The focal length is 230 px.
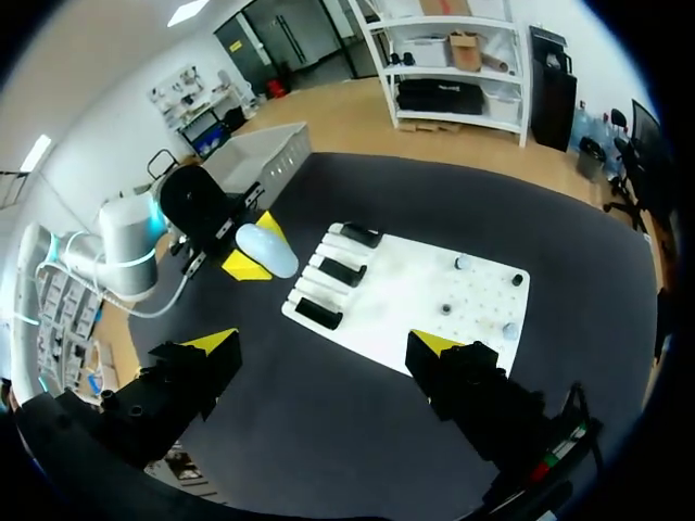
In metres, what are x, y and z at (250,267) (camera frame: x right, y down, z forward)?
(-0.068, 0.012, 0.182)

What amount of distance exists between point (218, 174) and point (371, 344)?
641 mm

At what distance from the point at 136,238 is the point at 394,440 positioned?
428mm

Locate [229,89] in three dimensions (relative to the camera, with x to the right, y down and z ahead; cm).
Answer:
(-186.2, -297.5, 306.8)

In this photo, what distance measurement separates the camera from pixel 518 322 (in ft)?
0.614

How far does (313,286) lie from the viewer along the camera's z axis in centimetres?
31.1

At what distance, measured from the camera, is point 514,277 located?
21.0cm

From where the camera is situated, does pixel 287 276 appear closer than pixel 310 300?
Yes

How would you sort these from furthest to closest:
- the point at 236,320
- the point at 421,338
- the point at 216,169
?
the point at 216,169, the point at 236,320, the point at 421,338

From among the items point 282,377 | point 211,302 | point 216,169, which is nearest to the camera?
point 282,377

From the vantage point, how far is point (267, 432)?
220 millimetres

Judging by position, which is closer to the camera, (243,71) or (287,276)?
(287,276)

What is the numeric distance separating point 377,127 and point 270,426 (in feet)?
7.182

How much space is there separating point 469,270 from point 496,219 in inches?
3.91

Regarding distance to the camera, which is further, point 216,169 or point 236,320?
point 216,169

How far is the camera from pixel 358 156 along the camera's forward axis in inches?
17.67

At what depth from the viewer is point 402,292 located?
0.262 m

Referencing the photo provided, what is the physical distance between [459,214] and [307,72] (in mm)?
4101

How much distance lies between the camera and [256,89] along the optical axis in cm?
349.7

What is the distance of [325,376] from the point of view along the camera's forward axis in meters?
0.243

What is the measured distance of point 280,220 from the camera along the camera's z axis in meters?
0.422

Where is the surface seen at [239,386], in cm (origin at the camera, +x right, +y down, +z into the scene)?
(-13.2, 18.9, 26.7)

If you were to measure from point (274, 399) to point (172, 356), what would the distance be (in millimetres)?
238
